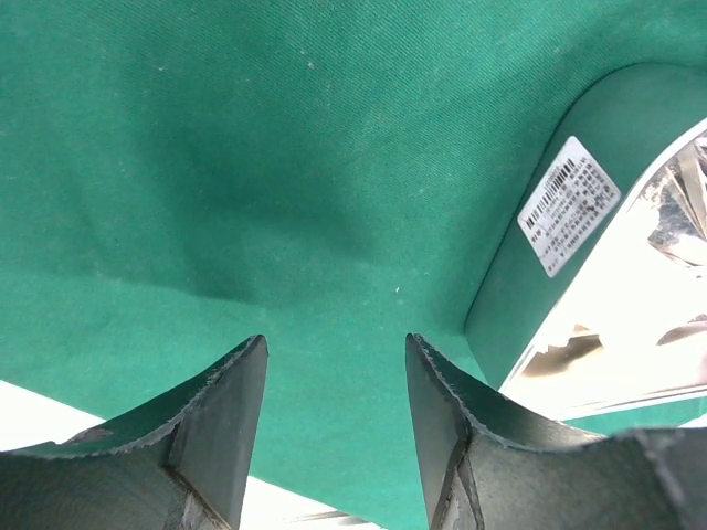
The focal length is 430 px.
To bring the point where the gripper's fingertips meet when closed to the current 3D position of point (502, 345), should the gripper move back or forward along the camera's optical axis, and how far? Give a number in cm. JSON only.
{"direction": "forward", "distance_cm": 3.2}

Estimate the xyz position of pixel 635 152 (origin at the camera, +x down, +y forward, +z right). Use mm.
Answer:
(-32, 119, 77)

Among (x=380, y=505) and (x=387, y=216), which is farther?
(x=380, y=505)

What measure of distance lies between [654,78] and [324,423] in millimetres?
216

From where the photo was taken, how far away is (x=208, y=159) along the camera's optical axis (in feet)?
0.409

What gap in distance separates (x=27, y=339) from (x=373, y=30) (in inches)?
6.17

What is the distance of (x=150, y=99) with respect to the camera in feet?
0.362

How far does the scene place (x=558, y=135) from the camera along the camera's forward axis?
14.9cm

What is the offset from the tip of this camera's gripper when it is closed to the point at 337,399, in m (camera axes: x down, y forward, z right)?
(0.046, 0.082, -0.004)

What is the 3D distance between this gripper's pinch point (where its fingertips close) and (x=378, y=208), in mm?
48

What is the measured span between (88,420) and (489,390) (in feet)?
0.602

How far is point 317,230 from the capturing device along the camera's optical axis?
15.2 centimetres

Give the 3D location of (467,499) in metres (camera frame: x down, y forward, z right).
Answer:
(0.039, 0.072, 0.018)

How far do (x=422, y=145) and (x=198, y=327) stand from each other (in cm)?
10.9

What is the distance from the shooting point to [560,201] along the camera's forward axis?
14.9cm

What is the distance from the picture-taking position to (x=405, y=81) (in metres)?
0.123

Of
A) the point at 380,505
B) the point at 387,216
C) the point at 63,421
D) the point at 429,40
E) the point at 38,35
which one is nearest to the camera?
the point at 38,35

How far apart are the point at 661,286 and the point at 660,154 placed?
0.145 m

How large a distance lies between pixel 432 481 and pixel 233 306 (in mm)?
99

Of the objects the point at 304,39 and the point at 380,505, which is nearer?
the point at 304,39

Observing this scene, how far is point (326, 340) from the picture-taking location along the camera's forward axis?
0.639 ft

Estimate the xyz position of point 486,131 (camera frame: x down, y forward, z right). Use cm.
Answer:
(-4.5, 14.2, 4.2)

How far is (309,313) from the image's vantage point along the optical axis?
0.590 feet

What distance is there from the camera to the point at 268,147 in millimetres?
127

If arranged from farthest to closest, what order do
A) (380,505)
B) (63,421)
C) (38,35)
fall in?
(380,505)
(63,421)
(38,35)

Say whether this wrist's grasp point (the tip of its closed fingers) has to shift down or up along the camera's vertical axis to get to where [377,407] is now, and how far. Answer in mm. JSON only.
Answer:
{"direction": "down", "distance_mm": 56}
